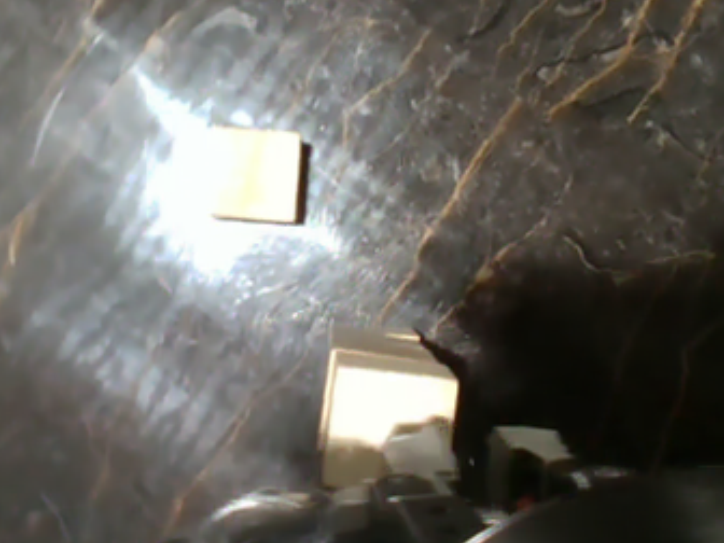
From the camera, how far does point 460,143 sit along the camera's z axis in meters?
0.354

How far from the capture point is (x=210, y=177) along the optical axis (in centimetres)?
32.4

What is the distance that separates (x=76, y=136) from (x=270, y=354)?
10.7 centimetres

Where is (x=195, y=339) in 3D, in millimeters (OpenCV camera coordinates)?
(-61, 25, 353)

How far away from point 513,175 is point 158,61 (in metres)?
0.136

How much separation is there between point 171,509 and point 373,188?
5.44 inches

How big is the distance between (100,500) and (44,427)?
34 millimetres

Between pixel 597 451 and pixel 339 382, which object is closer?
pixel 339 382

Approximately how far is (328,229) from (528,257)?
73 millimetres

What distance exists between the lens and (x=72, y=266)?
35.1cm

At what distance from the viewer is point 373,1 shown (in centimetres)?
35.2

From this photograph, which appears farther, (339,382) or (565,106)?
(565,106)

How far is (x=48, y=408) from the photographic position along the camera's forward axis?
0.352 metres

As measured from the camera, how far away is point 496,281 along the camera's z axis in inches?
14.02

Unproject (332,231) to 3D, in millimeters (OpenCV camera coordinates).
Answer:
(-11, -15, 354)

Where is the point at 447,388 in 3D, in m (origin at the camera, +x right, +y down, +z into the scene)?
(0.023, 0.032, 0.267)

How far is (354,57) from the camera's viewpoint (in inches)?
13.87

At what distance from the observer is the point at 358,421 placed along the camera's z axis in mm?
268

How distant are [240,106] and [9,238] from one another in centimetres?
9.7

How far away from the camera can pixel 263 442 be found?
0.355 m
